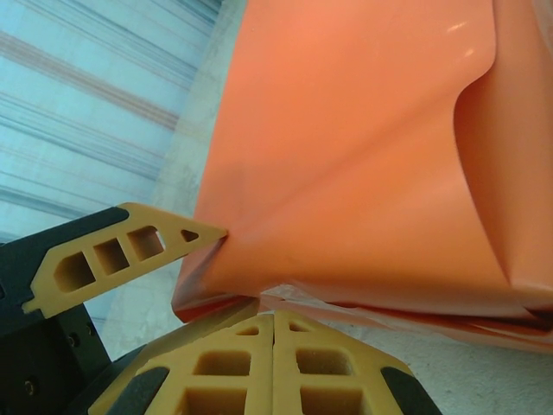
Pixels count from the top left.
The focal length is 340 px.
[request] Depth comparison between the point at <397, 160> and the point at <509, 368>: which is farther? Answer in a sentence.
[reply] Ranking the point at <397, 160> and the point at <509, 368> by depth, the farther comes out as the point at <509, 368>.
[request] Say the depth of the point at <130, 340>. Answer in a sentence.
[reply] In this image, the depth of the point at <130, 340> is roughly 441mm.
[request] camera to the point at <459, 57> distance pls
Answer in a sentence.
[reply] Along the camera's viewing axis, the point at <459, 57> is 74mm out.
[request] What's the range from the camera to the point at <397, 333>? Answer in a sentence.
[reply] Seen from the camera, the point at <397, 333> lies at a depth of 139mm.
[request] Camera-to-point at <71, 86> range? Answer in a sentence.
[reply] The point at <71, 86> appears at a camera distance of 579mm.
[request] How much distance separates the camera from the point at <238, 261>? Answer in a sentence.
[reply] In this image, the depth of the point at <238, 261> is roughly 115mm.
